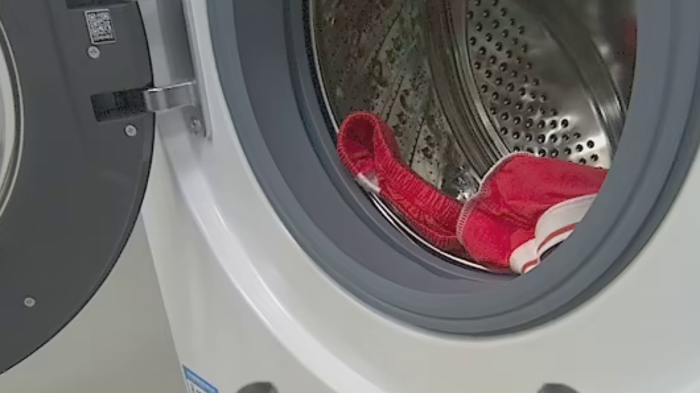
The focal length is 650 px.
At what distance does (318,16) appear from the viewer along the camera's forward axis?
0.484 meters

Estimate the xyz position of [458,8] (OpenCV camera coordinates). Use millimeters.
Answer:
(101, -171, 622)

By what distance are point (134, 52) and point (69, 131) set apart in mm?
68

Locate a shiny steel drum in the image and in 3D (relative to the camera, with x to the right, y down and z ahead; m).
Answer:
(525, 46), at (0.164, -0.138, 0.624)

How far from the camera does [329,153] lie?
482 mm

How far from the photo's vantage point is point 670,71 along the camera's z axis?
25.2 centimetres

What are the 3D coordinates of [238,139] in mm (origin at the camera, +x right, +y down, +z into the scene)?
(-78, -38, 466)

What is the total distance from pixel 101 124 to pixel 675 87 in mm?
355

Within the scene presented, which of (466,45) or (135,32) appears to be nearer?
(135,32)

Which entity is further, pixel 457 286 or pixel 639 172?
pixel 457 286

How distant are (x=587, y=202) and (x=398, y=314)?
134mm

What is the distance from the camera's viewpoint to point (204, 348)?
1.877ft

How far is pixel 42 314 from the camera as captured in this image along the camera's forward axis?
18.49 inches

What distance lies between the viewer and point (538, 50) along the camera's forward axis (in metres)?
0.623

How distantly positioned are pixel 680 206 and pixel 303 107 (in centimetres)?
28.4

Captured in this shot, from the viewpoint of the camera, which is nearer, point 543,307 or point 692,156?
point 692,156

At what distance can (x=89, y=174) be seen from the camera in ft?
1.502

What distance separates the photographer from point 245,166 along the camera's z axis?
1.574ft
